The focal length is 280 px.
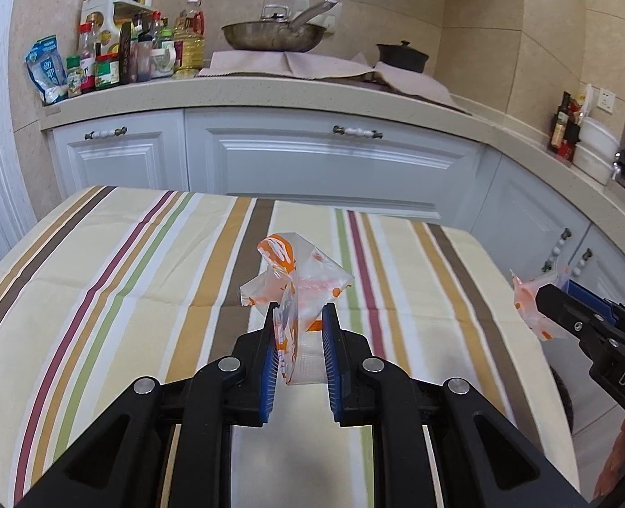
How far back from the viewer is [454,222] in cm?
82.5

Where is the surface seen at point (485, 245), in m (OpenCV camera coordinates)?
(0.512, -0.019, 0.709)

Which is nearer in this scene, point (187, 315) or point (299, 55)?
point (187, 315)

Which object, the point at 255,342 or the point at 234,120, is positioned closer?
the point at 255,342

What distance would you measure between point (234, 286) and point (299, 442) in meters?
0.172

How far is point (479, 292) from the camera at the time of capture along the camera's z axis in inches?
12.81

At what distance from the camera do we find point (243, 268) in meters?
0.310

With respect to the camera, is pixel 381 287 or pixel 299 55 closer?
pixel 381 287

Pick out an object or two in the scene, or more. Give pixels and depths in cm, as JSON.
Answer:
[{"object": "striped tablecloth", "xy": [121, 277], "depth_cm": 26.8}, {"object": "black pot", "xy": [402, 55], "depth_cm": 69.3}, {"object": "metal wok", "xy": [275, 35], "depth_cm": 55.9}]

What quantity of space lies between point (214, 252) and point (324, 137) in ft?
1.334

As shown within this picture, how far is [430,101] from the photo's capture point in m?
0.585

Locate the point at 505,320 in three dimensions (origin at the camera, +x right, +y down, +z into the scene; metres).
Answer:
(0.248, 0.088, 0.288)

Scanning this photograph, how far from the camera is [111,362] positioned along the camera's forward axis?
18.8cm

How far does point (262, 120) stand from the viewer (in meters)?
0.548

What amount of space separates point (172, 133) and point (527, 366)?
742 millimetres

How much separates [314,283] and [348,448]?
0.144 metres

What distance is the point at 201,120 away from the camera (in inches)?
20.57

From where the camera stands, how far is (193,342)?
226 mm
